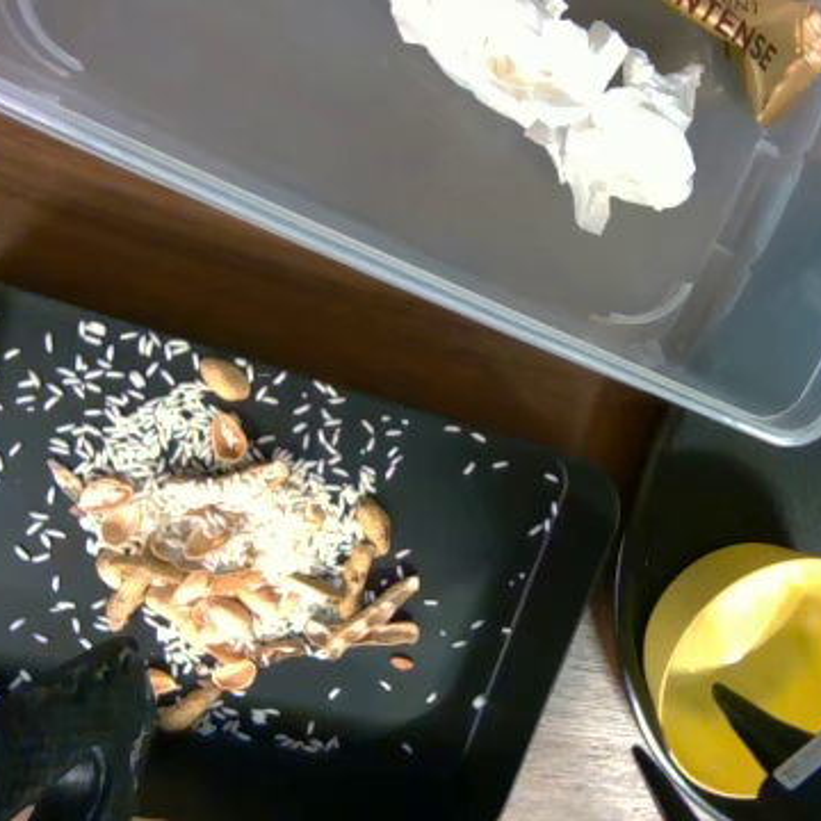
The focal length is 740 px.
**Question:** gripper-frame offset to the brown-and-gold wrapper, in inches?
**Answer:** 4.0 in to the right, 3.1 in up, 9.6 in forward

